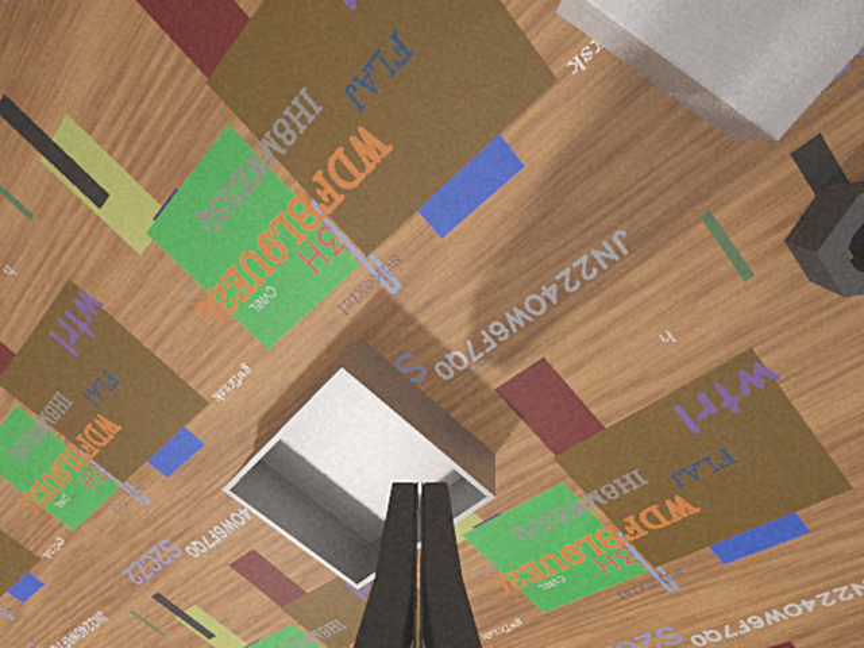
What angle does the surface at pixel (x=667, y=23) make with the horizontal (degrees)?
0
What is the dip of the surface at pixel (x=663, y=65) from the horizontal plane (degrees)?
89
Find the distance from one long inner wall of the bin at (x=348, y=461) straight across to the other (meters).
0.06
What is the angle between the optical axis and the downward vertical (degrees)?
25
